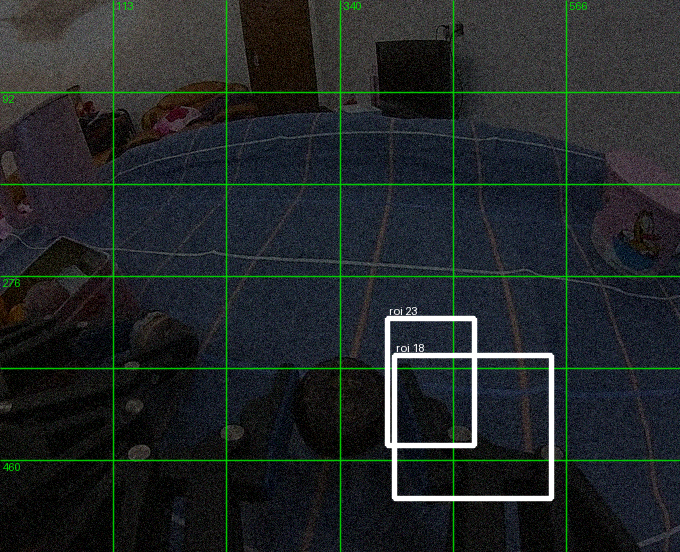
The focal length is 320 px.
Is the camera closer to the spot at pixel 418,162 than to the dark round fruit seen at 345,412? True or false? false
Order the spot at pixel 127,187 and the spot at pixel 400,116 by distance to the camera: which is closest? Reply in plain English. The nearer one is the spot at pixel 127,187.
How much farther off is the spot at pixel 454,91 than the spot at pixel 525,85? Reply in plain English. Roughly 40.6 cm farther from the camera.
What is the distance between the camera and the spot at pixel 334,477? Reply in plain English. Looks like 11.3 cm.
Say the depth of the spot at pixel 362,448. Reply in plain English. 9.8 cm, roughly.
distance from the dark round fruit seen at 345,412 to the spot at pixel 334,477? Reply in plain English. approx 4.0 cm
